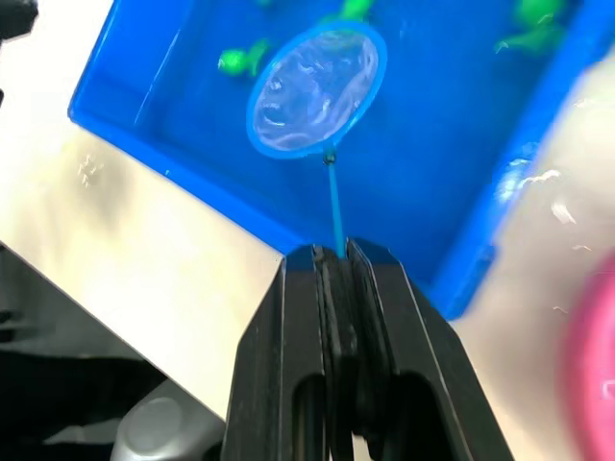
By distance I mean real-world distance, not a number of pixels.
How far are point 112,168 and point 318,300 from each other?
351mm

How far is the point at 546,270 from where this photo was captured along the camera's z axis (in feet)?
0.571

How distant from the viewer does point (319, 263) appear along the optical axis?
7.7cm

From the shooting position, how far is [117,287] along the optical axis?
33.3 cm

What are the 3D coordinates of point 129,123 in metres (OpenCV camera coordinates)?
(-0.136, -0.079, 0.284)

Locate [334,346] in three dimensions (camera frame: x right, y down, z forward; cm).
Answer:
(0.4, 1.9, 6.1)

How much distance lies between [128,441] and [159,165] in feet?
1.027

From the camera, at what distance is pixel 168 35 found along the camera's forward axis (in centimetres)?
28.1

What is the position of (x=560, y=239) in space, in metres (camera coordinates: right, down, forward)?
(0.118, 0.006, 0.173)

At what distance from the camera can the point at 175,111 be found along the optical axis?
29.6 cm

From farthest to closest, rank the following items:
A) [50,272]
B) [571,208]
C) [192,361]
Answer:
[50,272], [192,361], [571,208]

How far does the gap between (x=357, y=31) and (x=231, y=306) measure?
191mm

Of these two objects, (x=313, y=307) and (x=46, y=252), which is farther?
(x=46, y=252)

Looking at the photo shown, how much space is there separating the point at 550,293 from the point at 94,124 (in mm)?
287

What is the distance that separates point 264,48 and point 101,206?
0.227m

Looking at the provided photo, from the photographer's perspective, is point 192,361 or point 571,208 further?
point 192,361

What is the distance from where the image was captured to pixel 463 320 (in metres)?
0.188

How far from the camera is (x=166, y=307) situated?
0.986 ft

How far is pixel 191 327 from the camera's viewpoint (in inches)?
11.18

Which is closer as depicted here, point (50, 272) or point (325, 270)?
point (325, 270)

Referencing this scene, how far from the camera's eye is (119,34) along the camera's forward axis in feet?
0.859

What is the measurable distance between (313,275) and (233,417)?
28mm

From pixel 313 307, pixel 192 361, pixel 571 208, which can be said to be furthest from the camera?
pixel 192 361
